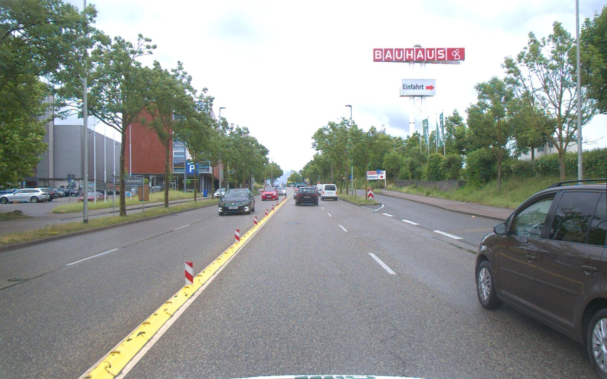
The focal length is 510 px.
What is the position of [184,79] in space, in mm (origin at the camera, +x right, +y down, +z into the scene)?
(-8999, -7434, 37170)

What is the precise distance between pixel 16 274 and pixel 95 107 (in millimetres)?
18015

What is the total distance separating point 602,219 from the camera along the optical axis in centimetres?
460

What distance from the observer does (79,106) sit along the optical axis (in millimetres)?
26048

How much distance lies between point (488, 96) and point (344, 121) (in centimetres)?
3107

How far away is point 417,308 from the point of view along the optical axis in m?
6.71

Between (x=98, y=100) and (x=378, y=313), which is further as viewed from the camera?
(x=98, y=100)

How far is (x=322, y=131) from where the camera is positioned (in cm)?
6351

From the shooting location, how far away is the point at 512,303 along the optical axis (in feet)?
19.7

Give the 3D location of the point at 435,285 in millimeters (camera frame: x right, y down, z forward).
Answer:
(2053, 1532, 8273)

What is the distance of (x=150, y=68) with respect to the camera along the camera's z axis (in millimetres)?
29624

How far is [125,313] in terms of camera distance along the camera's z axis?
634cm

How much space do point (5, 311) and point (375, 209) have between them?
28.9 m

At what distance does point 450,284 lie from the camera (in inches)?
331

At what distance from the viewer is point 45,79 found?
16.1 m

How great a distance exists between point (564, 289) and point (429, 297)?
259cm

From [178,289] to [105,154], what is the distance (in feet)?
136

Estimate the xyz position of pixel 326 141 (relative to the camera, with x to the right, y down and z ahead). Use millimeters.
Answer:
(2166, -5325, 63049)

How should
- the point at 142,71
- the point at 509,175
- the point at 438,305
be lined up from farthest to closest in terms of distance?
the point at 509,175 > the point at 142,71 > the point at 438,305

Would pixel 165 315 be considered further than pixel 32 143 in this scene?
No

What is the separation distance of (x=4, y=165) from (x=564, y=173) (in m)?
28.9

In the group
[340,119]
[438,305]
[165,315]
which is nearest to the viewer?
[165,315]

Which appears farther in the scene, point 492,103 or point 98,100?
point 492,103
